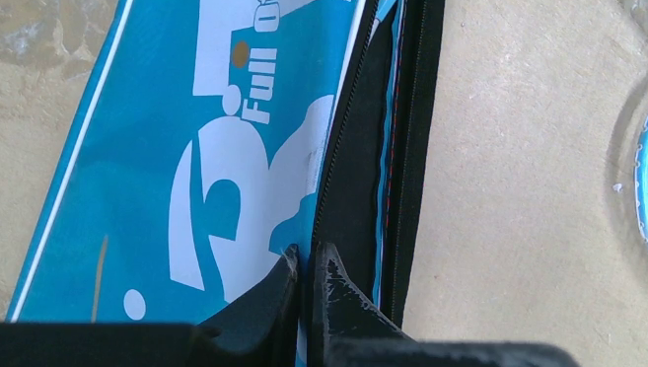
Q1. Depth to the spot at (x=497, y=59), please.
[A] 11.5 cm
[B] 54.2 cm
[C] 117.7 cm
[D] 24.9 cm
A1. [D] 24.9 cm

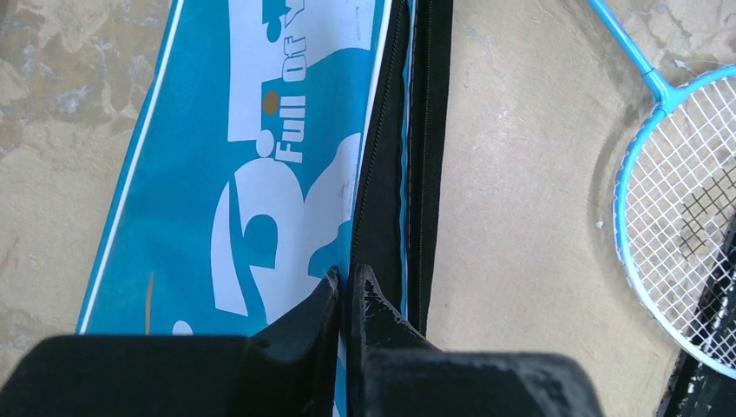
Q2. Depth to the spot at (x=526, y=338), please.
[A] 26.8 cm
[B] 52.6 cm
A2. [A] 26.8 cm

